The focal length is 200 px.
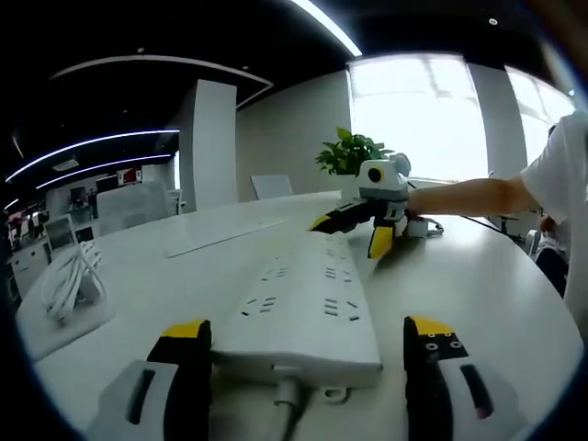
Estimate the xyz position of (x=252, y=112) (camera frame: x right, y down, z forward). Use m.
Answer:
(-0.957, -2.261, 3.105)

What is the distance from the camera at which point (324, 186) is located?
2.639 metres

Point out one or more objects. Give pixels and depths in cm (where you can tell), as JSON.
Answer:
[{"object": "potted plant", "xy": [354, 152], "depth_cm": 81.6}, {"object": "long white power strip", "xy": [303, 308], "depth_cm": 10.3}, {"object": "coiled white cable", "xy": [69, 280]}, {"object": "white desk", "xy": [478, 294]}, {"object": "flat cover strip", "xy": [225, 237], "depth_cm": 36.5}]

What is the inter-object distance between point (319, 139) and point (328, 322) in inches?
109.05

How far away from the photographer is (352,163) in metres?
0.822

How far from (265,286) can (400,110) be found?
101.31 inches

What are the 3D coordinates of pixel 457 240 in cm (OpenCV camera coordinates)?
(29.9, 1.6, 28.7)

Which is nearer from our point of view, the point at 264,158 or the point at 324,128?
the point at 324,128

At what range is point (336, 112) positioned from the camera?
224.8cm

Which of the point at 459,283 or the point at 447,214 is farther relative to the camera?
the point at 447,214

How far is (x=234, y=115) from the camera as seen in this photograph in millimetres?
2471

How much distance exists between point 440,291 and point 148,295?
0.999 ft

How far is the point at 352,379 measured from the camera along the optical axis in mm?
73

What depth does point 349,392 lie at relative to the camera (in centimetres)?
7.3

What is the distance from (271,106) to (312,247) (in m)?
3.449

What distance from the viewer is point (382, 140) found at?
2.085 m

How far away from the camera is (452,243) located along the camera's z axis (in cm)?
27.6

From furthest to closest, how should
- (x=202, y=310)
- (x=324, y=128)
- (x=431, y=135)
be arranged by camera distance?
(x=324, y=128), (x=431, y=135), (x=202, y=310)
